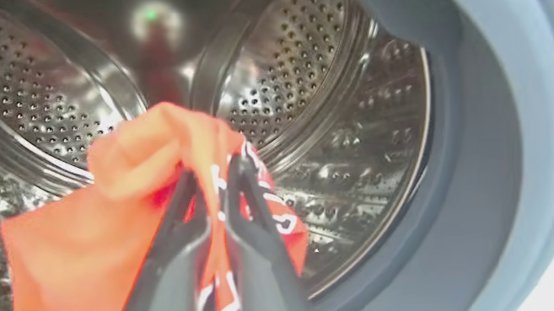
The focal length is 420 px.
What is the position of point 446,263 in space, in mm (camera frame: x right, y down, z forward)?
(91, 58, 238)

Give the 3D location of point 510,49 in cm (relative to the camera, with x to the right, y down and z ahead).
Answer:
(6.8, -3.1, 12.8)

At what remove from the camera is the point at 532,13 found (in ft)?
0.394

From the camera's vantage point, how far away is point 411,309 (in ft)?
0.824

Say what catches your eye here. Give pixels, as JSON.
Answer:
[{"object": "clothes", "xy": [72, 263]}]

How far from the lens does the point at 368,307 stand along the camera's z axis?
275mm

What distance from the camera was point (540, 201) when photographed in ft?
0.560

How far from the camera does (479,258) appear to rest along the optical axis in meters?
0.217

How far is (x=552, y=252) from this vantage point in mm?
182

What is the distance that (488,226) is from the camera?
0.211 metres

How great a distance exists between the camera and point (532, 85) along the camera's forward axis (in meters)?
0.137
